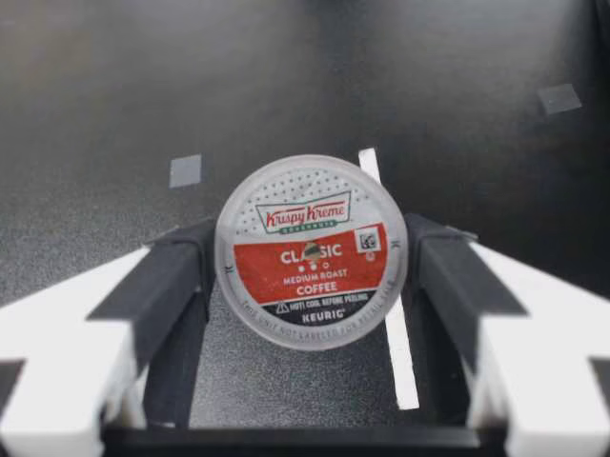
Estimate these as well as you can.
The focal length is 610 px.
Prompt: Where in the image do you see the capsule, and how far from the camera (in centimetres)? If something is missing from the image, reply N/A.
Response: (310, 251), 12 cm

